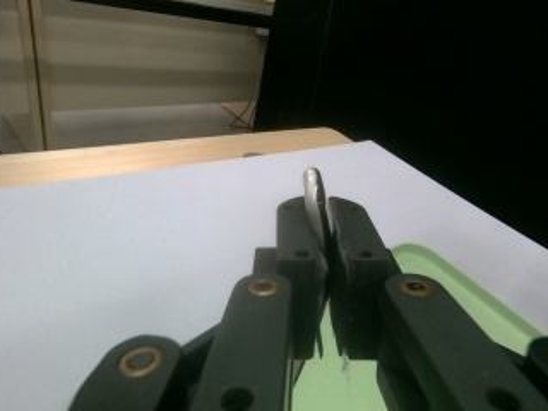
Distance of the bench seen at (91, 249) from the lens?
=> 12 inches
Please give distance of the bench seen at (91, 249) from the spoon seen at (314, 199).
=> 11 inches
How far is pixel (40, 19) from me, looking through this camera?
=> 46 inches
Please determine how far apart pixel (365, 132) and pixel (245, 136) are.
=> 33 inches
